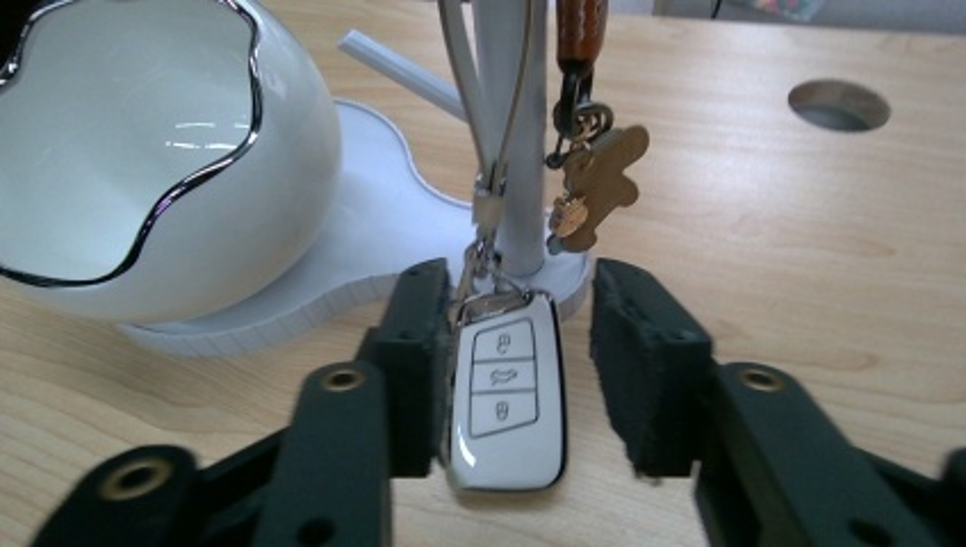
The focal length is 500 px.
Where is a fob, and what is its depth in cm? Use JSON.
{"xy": [509, 420], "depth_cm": 15.8}
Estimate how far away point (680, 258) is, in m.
0.22
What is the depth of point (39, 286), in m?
0.15
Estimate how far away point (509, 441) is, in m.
0.16
